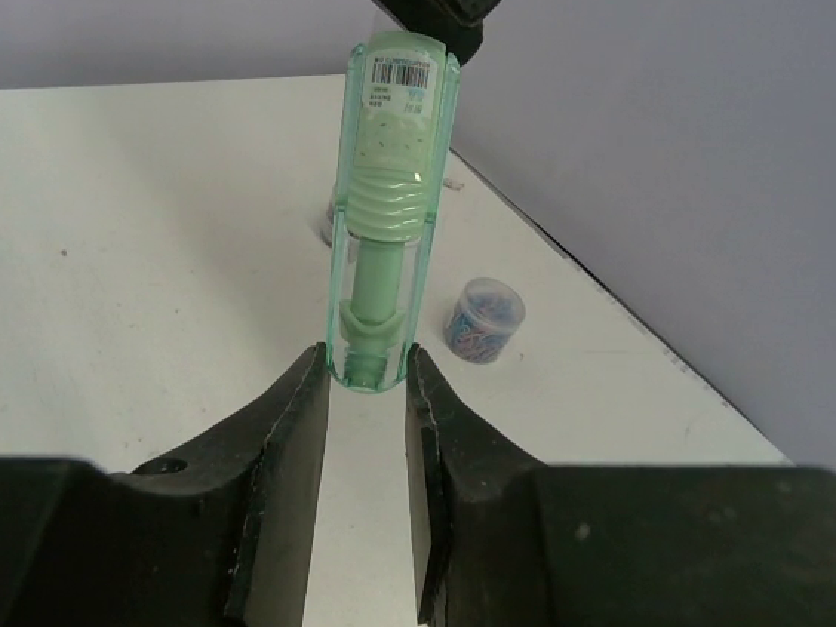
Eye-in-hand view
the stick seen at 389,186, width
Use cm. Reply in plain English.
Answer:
To fit around the stick seen at 389,186, the fingers should spread 2.5 cm.
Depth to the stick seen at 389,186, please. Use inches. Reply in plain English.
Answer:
The stick seen at 389,186 lies at roughly 5.3 in from the camera.
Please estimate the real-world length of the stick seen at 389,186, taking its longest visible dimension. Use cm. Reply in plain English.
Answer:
Lengthwise, the stick seen at 389,186 comes in at around 8.7 cm.
